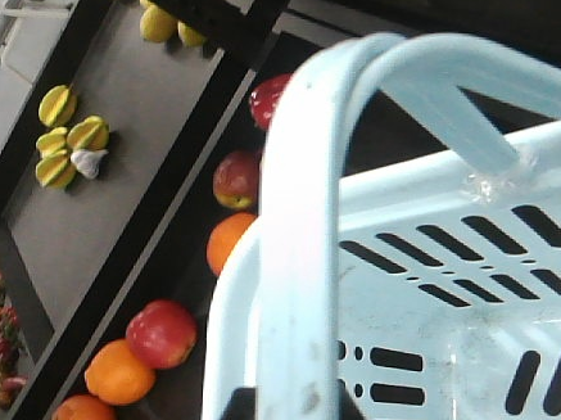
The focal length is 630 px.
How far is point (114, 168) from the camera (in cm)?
124.2
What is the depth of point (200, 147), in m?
1.004
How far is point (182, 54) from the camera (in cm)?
118.3
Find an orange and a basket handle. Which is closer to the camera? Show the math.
Orange: at (117, 376), depth ≈ 89.2 cm
Basket handle: at (422, 72), depth ≈ 12.5 cm
Compare the depths: 12.5 < 89.2
Closer to the camera: basket handle
